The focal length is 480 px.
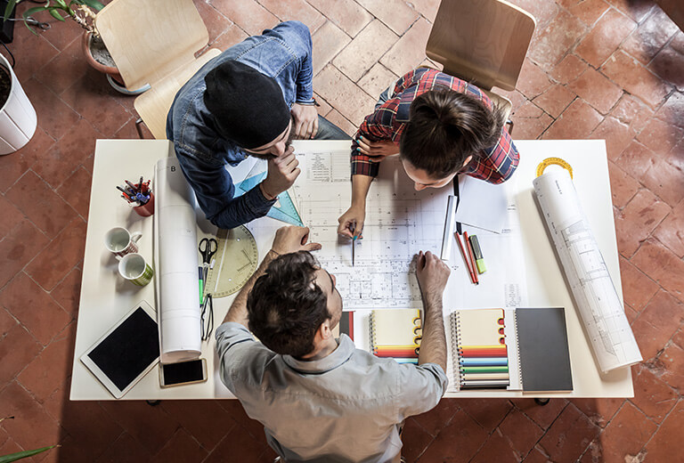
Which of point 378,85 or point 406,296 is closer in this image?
point 406,296

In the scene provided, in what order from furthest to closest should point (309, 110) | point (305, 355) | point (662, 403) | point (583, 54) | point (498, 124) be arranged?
point (583, 54)
point (662, 403)
point (309, 110)
point (498, 124)
point (305, 355)

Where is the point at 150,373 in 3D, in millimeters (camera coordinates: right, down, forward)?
(-679, 505, 1691)

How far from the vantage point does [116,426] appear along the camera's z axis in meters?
2.50

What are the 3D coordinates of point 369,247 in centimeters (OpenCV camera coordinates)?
(11, 6, 184)

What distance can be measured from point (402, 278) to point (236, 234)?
660 millimetres

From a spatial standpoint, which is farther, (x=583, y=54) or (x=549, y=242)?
(x=583, y=54)

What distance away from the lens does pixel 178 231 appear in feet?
5.56

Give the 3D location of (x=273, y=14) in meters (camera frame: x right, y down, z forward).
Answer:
(-0.44, -1.40, 3.06)

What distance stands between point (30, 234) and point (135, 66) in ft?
4.49

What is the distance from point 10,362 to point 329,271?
199cm

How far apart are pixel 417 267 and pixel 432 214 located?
23 centimetres

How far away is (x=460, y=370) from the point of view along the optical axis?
169 cm

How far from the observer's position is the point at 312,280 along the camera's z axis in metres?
1.32

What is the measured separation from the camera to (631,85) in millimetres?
2959

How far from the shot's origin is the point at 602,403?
2.53 metres

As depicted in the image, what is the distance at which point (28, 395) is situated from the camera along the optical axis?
253cm

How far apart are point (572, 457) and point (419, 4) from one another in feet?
9.15

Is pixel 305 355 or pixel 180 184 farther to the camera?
pixel 180 184

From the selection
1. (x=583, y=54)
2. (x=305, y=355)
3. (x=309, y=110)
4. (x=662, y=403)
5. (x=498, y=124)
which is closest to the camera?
(x=305, y=355)

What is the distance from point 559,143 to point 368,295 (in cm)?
99

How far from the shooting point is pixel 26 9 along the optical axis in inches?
120

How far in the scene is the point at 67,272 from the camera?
8.89 feet
